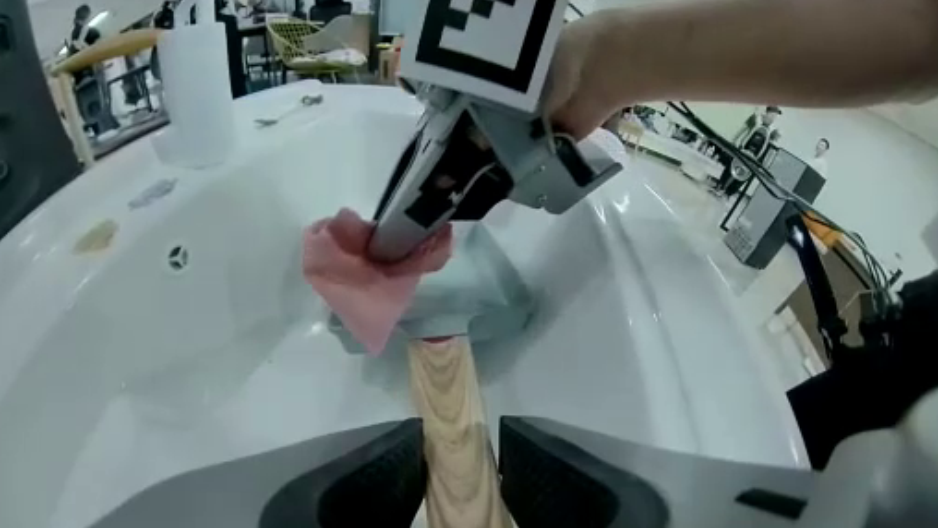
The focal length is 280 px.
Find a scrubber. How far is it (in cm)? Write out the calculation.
Location: (353, 279)
Edge pixels: (315, 221), (414, 293)
Size in pixels = sqrt((414 - 315)**2 + (293 - 221)**2) = 122 px
Physical size ~ 8.6 cm
Distance = focal length * physical size / size in pixels = 280 * 8.6 / 122 = 19.7 cm
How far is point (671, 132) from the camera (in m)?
3.42
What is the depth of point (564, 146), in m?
0.16
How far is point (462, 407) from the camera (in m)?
0.13
